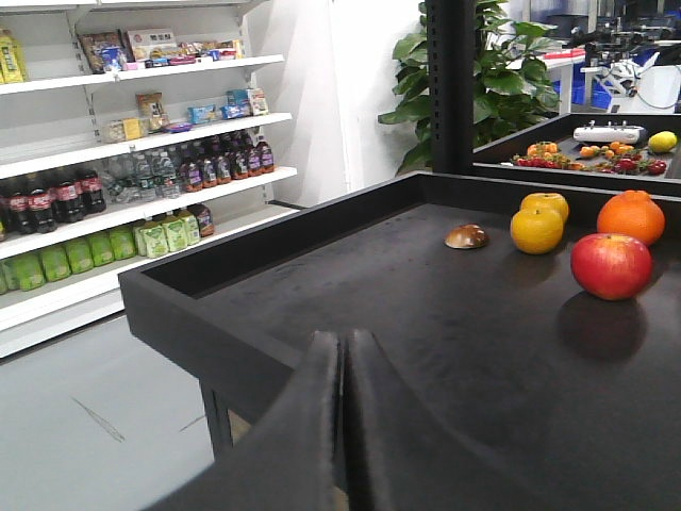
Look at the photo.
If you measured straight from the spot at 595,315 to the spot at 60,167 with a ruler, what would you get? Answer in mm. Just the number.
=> 2352
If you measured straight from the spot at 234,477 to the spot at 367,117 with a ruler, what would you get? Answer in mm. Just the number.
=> 2824
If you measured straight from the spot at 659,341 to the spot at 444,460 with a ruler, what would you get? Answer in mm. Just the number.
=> 663
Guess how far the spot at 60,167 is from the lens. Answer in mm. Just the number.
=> 2381
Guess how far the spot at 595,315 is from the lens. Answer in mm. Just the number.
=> 685
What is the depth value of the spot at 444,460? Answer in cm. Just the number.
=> 7.0
